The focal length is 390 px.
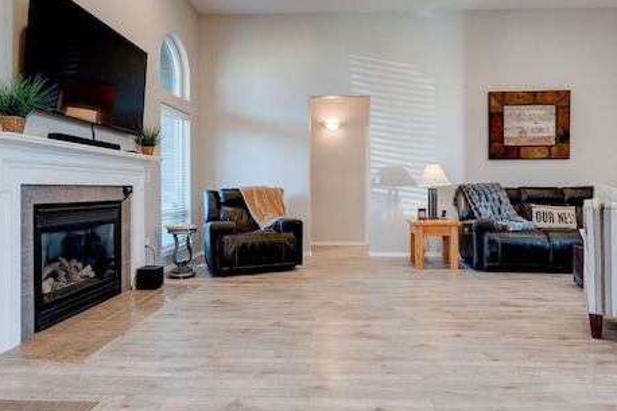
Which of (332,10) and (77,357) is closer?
(77,357)

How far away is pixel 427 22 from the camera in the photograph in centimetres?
512

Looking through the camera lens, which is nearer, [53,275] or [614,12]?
[53,275]

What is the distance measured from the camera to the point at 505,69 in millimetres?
5032

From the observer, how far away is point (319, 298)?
334cm

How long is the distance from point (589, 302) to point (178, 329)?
2631 mm

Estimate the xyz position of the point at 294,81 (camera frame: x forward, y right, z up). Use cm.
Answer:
(539, -18, 176)

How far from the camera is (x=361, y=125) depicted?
6.54 m

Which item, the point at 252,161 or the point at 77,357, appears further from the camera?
the point at 252,161

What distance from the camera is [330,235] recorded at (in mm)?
6697

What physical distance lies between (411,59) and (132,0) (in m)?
3.44

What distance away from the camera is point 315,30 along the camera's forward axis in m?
5.30

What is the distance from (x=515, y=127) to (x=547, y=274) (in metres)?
2.06

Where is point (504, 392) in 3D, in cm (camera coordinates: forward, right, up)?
(174, 90, -85)

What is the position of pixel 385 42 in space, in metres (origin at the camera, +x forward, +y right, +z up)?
(5.22, 1.10, 2.29)

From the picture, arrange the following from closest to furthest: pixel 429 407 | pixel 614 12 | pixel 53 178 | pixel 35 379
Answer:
pixel 429 407
pixel 35 379
pixel 53 178
pixel 614 12

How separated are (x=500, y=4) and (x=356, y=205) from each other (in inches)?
144

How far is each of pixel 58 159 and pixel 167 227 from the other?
64.0 inches

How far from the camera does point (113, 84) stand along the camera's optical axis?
3.24 metres

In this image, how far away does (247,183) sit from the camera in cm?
557

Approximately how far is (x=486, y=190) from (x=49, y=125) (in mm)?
4493

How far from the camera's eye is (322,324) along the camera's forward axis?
2703 millimetres

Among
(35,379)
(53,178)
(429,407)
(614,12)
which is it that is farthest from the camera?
(614,12)
